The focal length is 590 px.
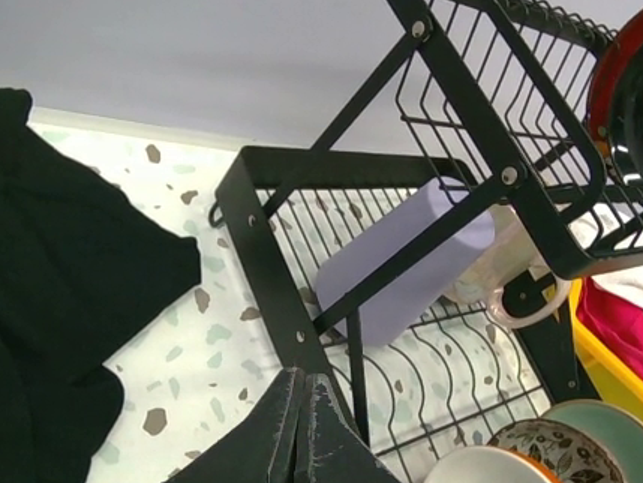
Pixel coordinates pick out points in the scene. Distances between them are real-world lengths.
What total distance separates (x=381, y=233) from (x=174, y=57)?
216 millimetres

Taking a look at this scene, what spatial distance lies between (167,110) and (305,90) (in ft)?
0.419

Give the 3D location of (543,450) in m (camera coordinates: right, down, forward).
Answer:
(0.181, 0.170, 0.459)

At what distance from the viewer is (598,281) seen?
0.637 metres

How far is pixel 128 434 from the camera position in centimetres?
35.7

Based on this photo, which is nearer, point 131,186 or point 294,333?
point 294,333

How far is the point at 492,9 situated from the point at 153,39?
0.271 metres

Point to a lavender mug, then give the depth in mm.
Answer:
[367, 251], 428 mm

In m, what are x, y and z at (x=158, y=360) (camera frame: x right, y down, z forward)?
(-0.111, 0.081, 0.396)

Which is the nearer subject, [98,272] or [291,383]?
[291,383]

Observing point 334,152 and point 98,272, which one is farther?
point 334,152

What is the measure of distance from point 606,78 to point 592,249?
273mm

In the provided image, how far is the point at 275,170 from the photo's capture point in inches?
19.00

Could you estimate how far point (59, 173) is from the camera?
423 millimetres

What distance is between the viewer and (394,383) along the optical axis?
493mm

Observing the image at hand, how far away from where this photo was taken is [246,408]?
409mm

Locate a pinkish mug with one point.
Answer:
(486,263)

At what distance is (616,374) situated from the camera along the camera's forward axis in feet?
1.897

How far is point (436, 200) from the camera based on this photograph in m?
0.394
